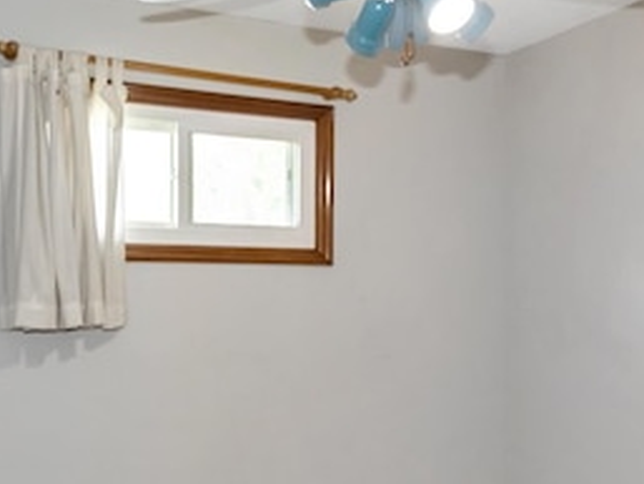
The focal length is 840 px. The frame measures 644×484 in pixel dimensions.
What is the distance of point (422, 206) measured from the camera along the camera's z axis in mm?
3511

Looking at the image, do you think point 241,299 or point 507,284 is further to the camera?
point 507,284

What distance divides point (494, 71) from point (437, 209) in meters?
0.68

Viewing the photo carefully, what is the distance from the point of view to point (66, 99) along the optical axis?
271 centimetres

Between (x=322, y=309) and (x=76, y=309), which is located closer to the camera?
(x=76, y=309)

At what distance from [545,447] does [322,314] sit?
110 cm

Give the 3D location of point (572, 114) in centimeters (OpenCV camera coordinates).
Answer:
(99, -49, 337)

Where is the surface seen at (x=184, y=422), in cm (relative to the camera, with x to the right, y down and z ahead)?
(-50, 65, 295)

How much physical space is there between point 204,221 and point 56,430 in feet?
2.98

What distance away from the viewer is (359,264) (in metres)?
3.35

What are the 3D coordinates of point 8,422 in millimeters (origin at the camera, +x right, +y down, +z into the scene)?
(-1029, 594, 2687)

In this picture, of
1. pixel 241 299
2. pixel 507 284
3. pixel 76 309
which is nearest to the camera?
pixel 76 309

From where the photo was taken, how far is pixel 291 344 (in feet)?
10.4

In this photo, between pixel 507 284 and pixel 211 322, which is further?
pixel 507 284

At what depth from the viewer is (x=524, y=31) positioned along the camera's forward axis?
3406mm

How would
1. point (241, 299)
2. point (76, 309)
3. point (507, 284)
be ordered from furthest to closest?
point (507, 284) → point (241, 299) → point (76, 309)

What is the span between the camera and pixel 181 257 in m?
2.98

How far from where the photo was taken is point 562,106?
342 cm

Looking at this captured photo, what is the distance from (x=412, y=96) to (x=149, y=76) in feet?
3.64

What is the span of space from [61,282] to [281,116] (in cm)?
108

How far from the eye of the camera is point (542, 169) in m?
3.52

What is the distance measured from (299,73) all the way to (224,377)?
119 centimetres

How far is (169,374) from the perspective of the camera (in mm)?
2939
